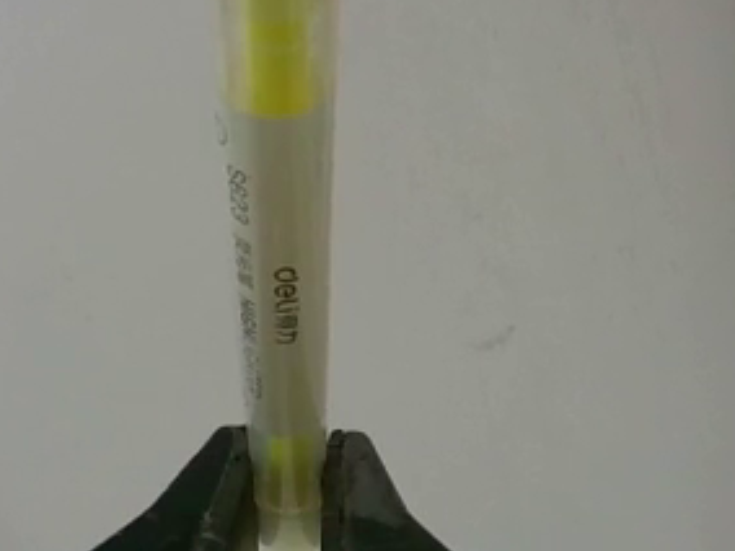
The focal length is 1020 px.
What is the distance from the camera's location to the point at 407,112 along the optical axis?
0.596 metres

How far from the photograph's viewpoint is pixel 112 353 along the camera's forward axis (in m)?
0.599

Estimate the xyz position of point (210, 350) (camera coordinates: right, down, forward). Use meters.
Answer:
(-0.093, 0.045, 0.595)

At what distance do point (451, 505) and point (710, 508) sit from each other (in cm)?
16.4

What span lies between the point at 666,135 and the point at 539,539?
0.266m

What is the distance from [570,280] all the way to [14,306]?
332 millimetres

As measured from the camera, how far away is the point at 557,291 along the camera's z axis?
0.615m

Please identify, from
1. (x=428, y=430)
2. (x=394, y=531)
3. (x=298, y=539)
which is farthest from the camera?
(x=428, y=430)

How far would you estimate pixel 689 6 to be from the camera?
22.53 inches

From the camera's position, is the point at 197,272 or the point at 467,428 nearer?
the point at 197,272

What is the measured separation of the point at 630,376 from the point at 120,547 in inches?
22.10

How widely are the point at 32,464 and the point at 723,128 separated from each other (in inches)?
17.95

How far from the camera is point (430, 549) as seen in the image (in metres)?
0.095

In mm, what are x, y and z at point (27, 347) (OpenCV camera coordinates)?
(-204, 44, 597)

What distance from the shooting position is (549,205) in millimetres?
604

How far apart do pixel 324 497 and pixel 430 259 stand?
49.7 cm

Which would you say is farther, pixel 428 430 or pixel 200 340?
pixel 428 430

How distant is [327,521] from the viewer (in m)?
0.109

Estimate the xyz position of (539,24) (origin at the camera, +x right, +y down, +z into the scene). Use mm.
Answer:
(96, -140, 580)

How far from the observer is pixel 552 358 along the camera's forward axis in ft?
2.052

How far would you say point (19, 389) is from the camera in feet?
1.978

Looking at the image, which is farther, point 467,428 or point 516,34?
point 467,428

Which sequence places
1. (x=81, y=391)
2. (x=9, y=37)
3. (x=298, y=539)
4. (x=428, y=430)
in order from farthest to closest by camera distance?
(x=428, y=430), (x=81, y=391), (x=9, y=37), (x=298, y=539)
